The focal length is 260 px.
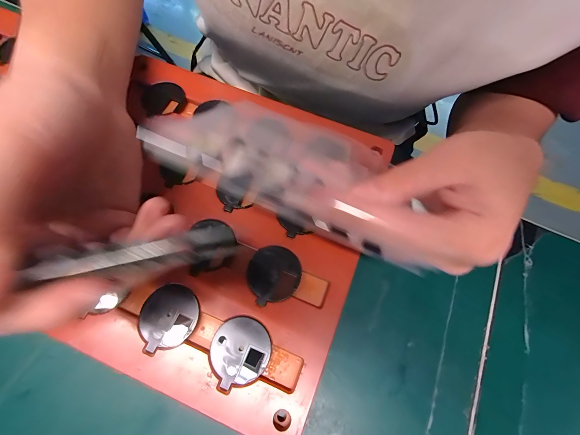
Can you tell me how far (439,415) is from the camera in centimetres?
13.0

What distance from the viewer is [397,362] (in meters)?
0.14

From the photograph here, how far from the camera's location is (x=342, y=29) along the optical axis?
0.16m

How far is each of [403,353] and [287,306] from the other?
0.07 m

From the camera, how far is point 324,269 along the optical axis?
14.6cm

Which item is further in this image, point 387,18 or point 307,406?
point 387,18

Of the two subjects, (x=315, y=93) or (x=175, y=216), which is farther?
(x=315, y=93)

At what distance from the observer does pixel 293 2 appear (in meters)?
0.16

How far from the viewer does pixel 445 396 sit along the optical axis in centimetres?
13.3

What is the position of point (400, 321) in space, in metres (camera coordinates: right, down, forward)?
(0.061, 0.057, 0.145)

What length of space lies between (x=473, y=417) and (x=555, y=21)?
0.677 ft

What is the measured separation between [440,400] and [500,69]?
19.2 centimetres

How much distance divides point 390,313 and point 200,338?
4.05 inches

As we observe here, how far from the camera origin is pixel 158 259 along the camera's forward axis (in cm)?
9.8

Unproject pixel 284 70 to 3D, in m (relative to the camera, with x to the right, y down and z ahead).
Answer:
(-0.004, -0.116, 0.208)

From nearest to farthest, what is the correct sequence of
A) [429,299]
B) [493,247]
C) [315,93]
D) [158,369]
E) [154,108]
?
[493,247], [158,369], [429,299], [154,108], [315,93]

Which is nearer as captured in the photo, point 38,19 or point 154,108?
point 38,19

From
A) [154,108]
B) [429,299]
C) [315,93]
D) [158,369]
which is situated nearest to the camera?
[158,369]

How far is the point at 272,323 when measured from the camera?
13.4 cm

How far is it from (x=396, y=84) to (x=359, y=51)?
0.03 m

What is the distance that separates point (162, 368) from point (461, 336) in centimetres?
15.5

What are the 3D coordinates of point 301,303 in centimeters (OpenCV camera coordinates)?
(0.6, 4.5, 13.9)

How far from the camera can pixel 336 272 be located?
0.474ft
